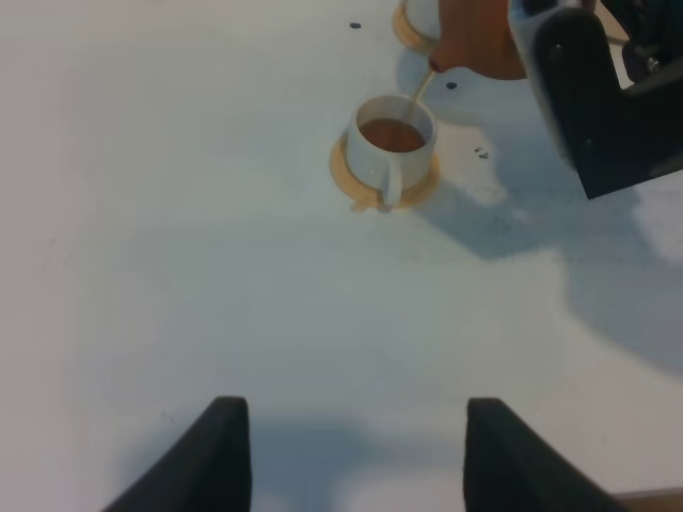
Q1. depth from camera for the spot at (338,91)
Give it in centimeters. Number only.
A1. 44.3

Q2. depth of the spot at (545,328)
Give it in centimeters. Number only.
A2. 35.2

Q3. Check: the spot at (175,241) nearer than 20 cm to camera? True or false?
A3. false

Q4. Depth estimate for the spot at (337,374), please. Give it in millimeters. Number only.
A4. 328

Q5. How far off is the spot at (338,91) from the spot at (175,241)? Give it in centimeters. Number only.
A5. 15.9

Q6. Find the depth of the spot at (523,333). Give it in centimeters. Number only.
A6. 34.9

